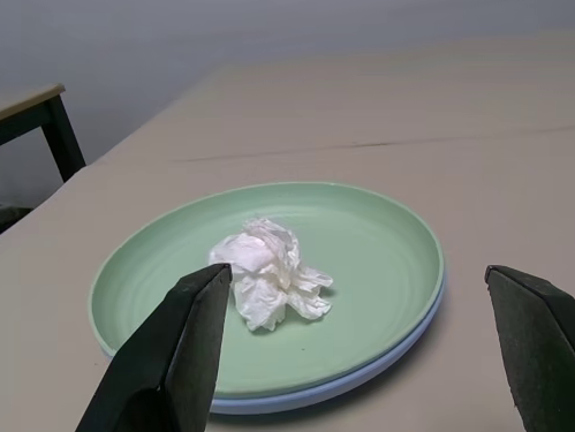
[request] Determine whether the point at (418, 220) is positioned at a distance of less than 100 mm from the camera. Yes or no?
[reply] no
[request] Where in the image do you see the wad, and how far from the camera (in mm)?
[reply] (270, 286), 223 mm
